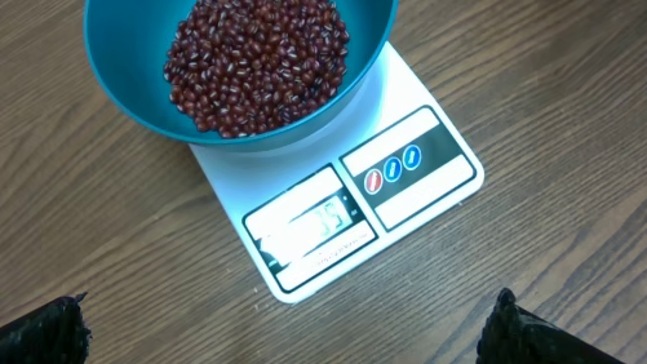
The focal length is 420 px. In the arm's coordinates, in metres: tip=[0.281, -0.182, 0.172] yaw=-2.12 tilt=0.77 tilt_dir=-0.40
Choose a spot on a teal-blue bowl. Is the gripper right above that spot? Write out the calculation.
Teal-blue bowl: pixel (122, 63)
Going straight down, the gripper lands at: (329, 313)
Offset right in the picture: about -0.112 m
Offset up in the picture: about 0.135 m
Picture right, in the arm's axes = (cos(yaw), sin(yaw)) = (cos(-2.12), sin(-2.12)) = (-0.522, -0.853)
Picture up, in the arm's axes = (-sin(yaw), cos(yaw)) = (0.853, -0.522)
Move = offset right * picture right + offset up * picture up = -0.112 * (-0.522, -0.853) + 0.135 * (0.853, -0.522) = (0.174, 0.025) m
Goal = tip + move = (0.281, -0.182) + (0.174, 0.025) = (0.455, -0.157) m
Distance to move = sqrt(0.174^2 + 0.025^2) = 0.176 m
Lined up (within 0.02 m)? 0.176 >= 0.02, so no
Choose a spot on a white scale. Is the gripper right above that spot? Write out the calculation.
White scale: pixel (419, 180)
Going straight down, the gripper lands at: (329, 313)
Offset right in the picture: about 0.058 m
Offset up in the picture: about 0.080 m
Picture right, in the arm's axes = (cos(yaw), sin(yaw)) = (cos(-2.12), sin(-2.12)) = (-0.522, -0.853)
Picture up, in the arm's axes = (-sin(yaw), cos(yaw)) = (0.853, -0.522)
Move = offset right * picture right + offset up * picture up = 0.058 * (-0.522, -0.853) + 0.080 * (0.853, -0.522) = (0.038, -0.091) m
Goal = tip + move = (0.281, -0.182) + (0.038, -0.091) = (0.319, -0.273) m
Distance to move = sqrt(0.038^2 + (-0.091)^2) = 0.099 m
Lined up (within 0.02 m)? 0.099 >= 0.02, so no
